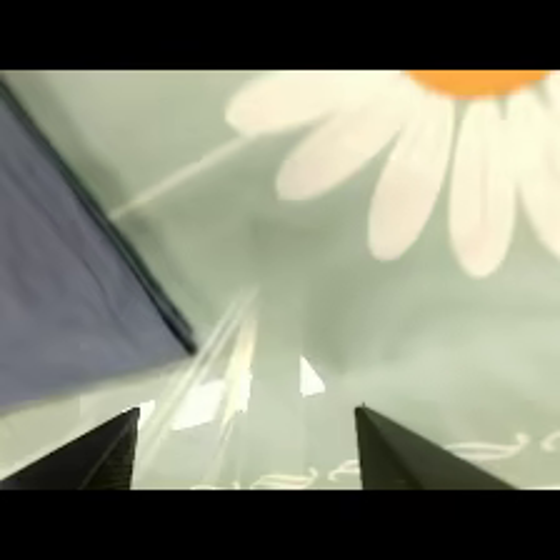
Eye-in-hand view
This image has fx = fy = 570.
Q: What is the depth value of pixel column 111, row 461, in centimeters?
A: 16.1
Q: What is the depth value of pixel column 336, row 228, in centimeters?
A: 17.8
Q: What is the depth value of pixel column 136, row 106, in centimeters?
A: 17.2
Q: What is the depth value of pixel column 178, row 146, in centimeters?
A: 17.7
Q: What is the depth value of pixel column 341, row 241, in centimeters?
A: 18.0
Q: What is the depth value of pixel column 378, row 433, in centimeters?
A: 17.1
